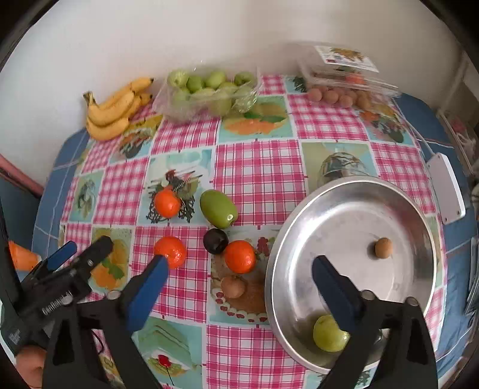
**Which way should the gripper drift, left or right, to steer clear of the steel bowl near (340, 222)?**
left

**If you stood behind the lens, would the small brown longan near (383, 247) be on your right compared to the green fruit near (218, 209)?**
yes

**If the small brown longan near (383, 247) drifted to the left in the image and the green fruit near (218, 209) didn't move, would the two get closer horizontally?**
yes

